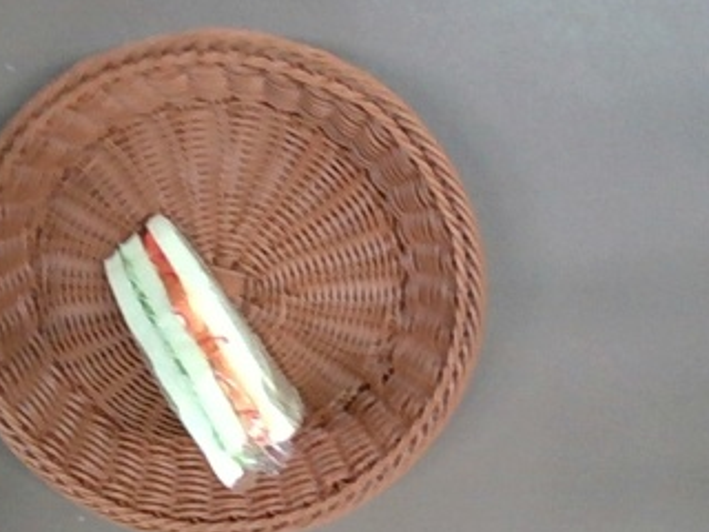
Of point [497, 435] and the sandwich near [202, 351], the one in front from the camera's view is the sandwich near [202, 351].
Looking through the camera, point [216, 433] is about forty-three centimetres away.
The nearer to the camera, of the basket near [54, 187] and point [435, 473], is the basket near [54, 187].
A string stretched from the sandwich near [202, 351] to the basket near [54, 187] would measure thirteen centimetres.
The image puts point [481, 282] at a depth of forty-nine centimetres.
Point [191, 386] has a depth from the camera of forty-four centimetres.
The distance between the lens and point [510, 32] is fifty-one centimetres.
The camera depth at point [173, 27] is forty-eight centimetres.
